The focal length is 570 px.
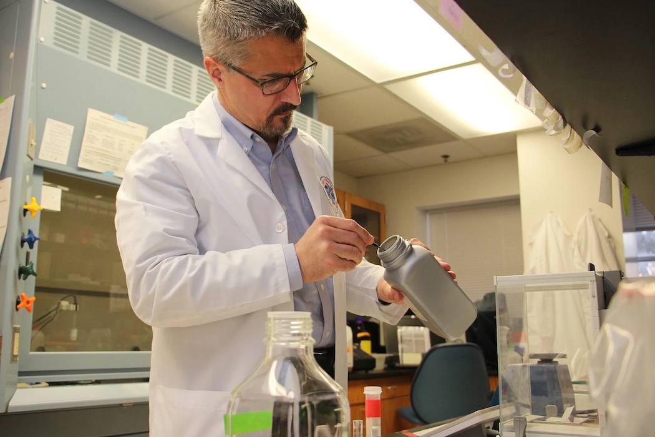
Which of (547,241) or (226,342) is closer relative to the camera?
(226,342)

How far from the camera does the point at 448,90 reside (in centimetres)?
335

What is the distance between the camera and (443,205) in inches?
194

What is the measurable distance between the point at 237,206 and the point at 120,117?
1.28 m

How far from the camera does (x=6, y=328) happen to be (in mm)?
1633

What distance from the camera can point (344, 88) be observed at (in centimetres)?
339

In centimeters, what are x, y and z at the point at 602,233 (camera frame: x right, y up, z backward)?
(171, -10, -357)

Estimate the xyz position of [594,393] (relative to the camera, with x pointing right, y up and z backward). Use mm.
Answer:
(225, -148, -483)

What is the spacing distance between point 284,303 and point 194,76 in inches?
70.9

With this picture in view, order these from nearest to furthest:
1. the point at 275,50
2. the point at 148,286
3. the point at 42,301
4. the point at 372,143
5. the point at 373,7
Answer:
1. the point at 148,286
2. the point at 275,50
3. the point at 42,301
4. the point at 373,7
5. the point at 372,143

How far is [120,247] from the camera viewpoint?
0.98 m

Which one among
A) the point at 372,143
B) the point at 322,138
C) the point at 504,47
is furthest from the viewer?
the point at 372,143

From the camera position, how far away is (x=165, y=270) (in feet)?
2.94

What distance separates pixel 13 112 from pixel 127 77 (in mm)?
490

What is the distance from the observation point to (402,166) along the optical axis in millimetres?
4953

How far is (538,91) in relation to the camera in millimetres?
854

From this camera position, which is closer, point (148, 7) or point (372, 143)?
point (148, 7)

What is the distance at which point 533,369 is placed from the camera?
3.60 ft

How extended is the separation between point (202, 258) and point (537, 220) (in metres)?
3.39

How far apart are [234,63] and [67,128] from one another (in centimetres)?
108

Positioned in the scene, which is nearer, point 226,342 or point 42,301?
point 226,342

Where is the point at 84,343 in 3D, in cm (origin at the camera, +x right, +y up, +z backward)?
(-89, -45, -209)

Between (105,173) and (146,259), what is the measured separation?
1.31 meters
